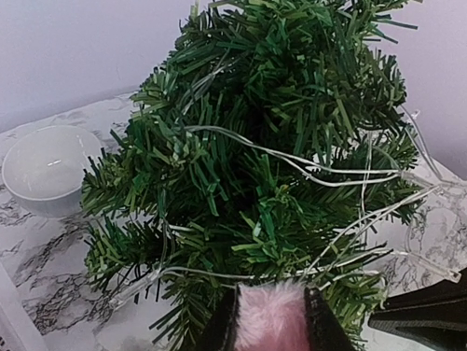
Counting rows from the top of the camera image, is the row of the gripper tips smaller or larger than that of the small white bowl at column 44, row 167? larger
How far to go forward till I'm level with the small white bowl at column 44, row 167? 20.0 centimeters
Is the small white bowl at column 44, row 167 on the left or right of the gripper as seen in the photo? left
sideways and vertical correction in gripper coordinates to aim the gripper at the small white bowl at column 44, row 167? left: 26.9 centimeters, down: 7.1 centimeters
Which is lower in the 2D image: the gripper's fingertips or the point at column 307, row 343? the point at column 307, row 343
